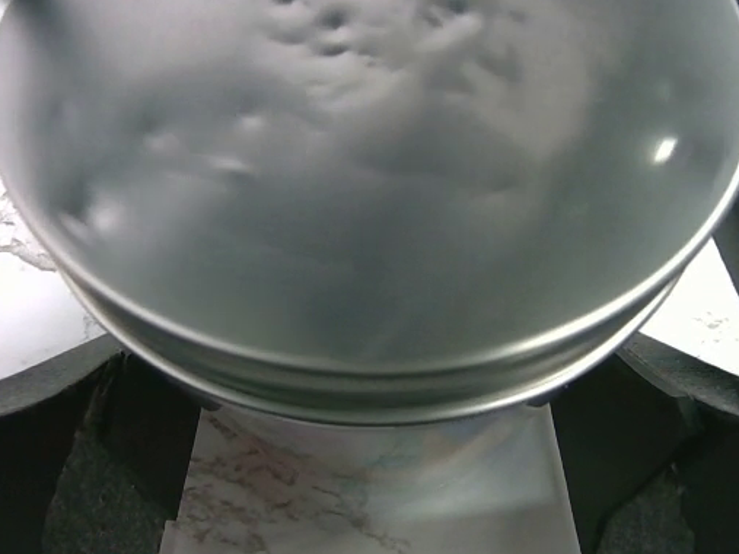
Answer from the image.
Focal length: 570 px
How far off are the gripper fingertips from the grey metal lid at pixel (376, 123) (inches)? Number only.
3.7

